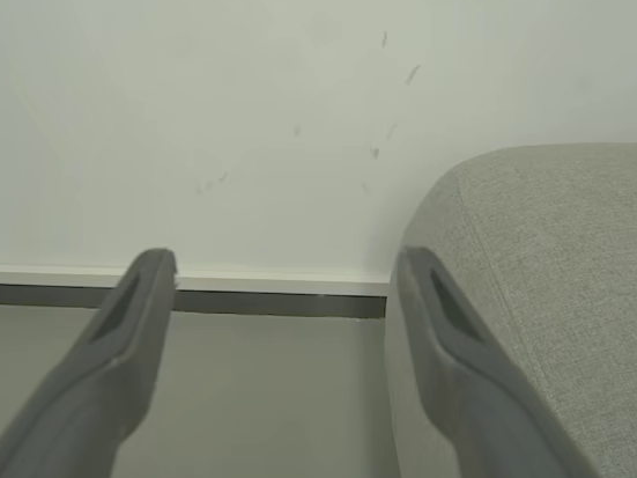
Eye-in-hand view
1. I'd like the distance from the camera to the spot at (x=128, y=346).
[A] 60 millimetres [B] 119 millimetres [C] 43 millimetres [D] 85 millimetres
D
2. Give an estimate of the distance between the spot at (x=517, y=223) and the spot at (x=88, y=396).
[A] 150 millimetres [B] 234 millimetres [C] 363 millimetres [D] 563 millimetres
C
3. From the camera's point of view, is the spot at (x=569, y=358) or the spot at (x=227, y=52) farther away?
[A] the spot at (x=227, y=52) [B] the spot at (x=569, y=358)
A
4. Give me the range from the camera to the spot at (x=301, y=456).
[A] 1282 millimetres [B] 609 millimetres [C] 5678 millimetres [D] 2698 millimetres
B
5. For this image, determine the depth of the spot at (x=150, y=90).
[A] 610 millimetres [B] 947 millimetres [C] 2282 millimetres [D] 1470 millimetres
A
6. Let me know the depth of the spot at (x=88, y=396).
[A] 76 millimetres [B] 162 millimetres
A
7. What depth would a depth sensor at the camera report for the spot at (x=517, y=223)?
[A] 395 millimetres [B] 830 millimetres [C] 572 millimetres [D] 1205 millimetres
A
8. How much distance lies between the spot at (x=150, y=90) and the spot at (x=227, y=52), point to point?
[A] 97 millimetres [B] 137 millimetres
A
